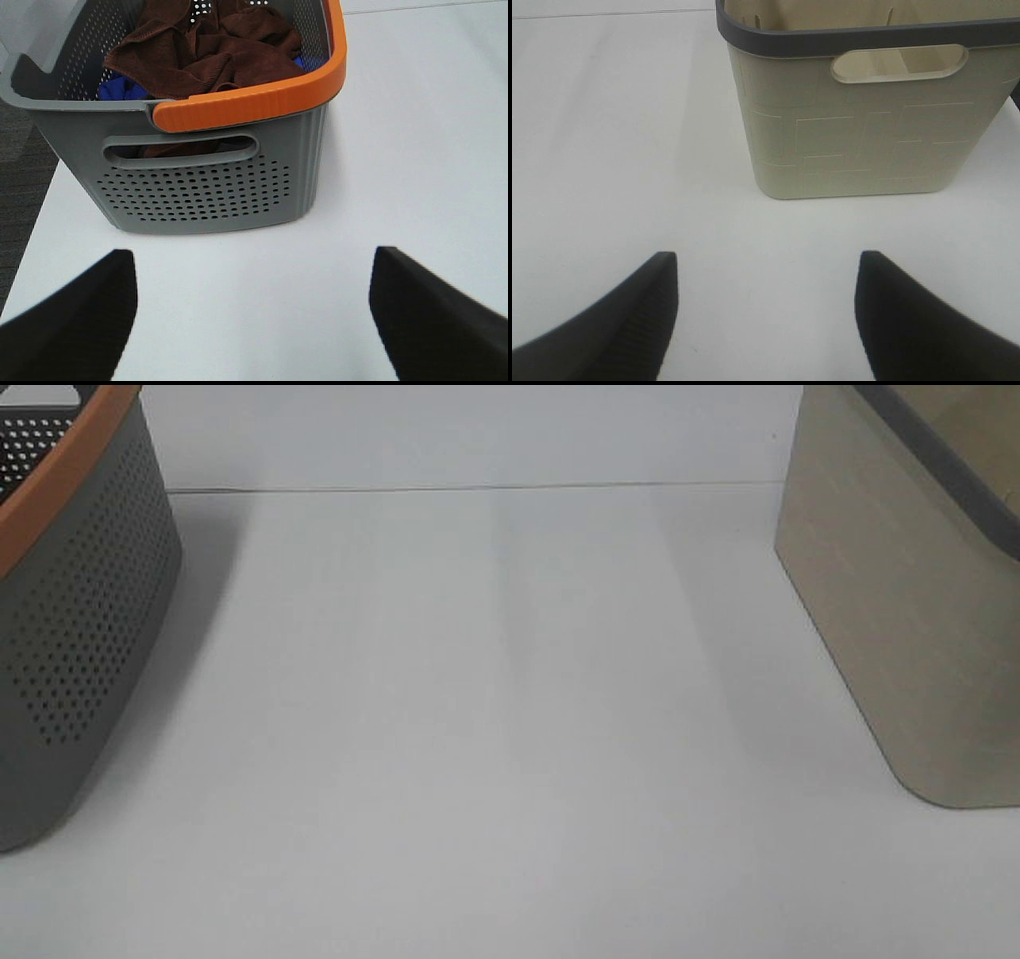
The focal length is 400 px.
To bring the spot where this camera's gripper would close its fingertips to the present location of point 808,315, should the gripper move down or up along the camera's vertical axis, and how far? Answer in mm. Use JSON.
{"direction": "down", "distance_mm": 87}

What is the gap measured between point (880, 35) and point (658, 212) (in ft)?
0.908

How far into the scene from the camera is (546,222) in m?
0.413

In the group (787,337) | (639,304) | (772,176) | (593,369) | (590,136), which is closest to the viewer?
(593,369)

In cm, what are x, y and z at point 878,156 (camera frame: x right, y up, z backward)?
(10.1, 1.8, -35.7)

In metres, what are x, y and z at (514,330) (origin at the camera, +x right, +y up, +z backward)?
(-0.217, -0.133, -0.345)

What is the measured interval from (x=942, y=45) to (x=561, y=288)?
0.372 m

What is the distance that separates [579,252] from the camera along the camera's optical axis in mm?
390

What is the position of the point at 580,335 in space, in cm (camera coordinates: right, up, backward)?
(-3.4, -2.9, -7.4)

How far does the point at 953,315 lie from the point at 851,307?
27.8cm

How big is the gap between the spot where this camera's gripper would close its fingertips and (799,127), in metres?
0.215

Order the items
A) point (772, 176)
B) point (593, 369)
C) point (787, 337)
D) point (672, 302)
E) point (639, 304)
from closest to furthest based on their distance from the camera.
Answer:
point (593, 369) < point (639, 304) < point (672, 302) < point (787, 337) < point (772, 176)

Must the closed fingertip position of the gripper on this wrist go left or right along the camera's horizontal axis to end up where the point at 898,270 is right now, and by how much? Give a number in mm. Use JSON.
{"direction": "right", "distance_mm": 35}

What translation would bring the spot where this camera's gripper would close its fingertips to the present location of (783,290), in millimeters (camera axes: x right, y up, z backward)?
(16, -71, -237)

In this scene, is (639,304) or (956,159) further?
(956,159)

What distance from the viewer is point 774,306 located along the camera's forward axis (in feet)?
1.146

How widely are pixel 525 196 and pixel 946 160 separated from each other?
432 mm

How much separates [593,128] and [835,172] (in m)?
0.309

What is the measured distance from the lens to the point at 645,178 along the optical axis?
0.445 meters

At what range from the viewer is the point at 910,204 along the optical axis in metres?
0.411

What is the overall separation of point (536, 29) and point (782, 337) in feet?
1.991

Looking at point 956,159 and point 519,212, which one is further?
point 519,212

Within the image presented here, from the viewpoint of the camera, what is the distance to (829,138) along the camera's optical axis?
33.4 cm

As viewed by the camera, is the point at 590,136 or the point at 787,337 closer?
the point at 787,337

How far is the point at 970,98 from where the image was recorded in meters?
0.300

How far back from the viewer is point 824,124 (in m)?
0.320

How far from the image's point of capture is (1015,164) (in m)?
0.441
